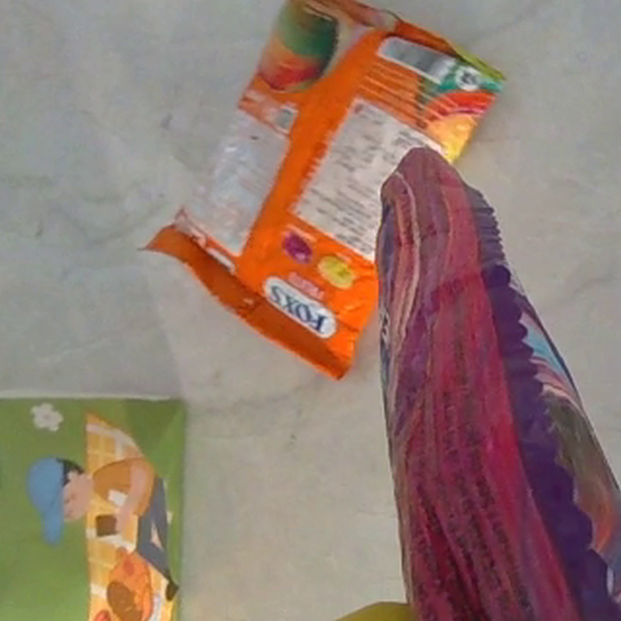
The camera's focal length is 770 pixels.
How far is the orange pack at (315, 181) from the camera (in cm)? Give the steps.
Physical span ≈ 15.5 cm
Opposite edges: (242, 316), (402, 22)
Span in the image = sqrt((402 - 242)^2 + (316 - 22)^2) = 335 px
Distance from the camera = focal length * physical span / span in the image = 770 * 15.5 / 335 = 35.6 cm
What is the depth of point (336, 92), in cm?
34.5
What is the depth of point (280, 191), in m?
0.355
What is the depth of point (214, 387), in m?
0.397
